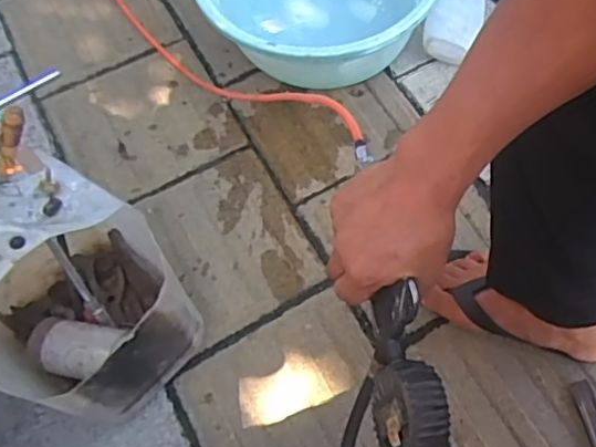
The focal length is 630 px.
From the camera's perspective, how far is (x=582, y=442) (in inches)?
29.08

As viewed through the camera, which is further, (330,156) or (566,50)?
(330,156)

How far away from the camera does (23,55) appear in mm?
1063

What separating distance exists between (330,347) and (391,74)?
0.437 metres

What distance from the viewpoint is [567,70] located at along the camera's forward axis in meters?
0.390

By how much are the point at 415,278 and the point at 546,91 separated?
6.81 inches

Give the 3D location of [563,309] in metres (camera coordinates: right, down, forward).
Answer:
(0.296, 0.096, 0.674)

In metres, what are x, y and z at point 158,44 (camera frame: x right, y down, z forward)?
(-0.221, -0.291, 1.044)

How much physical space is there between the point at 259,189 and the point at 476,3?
46.5cm

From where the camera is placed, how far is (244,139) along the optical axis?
0.961 meters

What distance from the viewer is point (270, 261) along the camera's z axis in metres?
0.885

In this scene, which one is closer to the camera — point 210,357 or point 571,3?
point 571,3

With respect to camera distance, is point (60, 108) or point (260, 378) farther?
point (60, 108)

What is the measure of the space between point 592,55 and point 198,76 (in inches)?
28.28

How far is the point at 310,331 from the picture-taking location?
0.845 metres

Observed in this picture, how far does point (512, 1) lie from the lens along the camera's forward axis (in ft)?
1.295

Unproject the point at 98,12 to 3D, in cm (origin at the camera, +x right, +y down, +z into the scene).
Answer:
(-32.6, -35.4, 108.8)

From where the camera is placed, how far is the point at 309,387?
0.814 m

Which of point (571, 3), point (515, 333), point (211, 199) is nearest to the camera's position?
point (571, 3)

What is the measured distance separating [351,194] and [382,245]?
2.08 inches

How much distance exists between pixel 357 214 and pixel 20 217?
340 millimetres

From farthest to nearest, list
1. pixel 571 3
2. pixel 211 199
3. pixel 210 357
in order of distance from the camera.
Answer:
pixel 211 199 > pixel 210 357 > pixel 571 3

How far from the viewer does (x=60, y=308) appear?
870 millimetres
